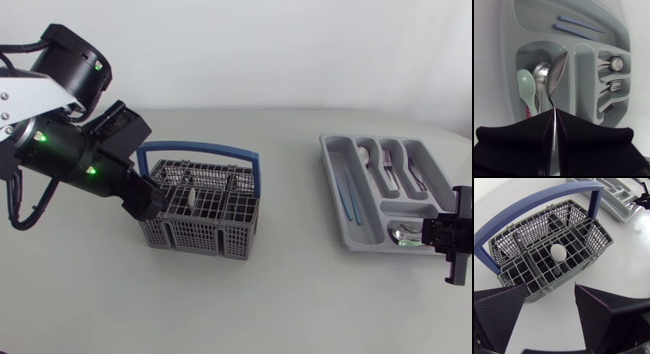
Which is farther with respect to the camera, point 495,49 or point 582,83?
point 582,83

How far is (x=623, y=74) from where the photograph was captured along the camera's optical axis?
11.05 inches

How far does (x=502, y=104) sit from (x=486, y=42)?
7.2 cm

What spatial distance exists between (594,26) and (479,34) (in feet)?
0.76

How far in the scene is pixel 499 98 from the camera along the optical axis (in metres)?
0.11

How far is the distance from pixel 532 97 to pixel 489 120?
0.190 feet

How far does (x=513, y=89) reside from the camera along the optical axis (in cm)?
8.8

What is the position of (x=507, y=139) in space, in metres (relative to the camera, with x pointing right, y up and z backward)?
(-0.021, -0.021, -0.037)

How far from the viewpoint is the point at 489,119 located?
0.10 metres

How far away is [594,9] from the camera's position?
16.2 centimetres

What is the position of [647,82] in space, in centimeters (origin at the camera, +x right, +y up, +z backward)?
(48.1, 2.1, -48.6)

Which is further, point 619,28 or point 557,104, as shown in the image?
point 619,28

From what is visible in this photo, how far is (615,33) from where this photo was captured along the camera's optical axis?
0.30 meters

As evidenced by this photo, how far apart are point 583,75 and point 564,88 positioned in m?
0.05

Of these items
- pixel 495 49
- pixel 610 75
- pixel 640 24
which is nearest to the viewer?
pixel 495 49

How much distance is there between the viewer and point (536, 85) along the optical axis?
0.411 feet

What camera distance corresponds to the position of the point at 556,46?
0.11m

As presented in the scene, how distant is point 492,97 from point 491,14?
0.09 metres

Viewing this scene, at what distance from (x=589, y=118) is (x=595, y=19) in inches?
8.29

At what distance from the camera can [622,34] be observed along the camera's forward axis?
0.940 feet

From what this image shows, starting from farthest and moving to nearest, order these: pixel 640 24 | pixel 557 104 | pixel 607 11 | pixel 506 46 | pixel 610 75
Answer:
pixel 640 24, pixel 610 75, pixel 607 11, pixel 557 104, pixel 506 46

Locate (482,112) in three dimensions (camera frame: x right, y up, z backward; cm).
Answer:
(-8.6, -2.8, -9.6)

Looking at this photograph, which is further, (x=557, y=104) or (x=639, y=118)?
(x=639, y=118)
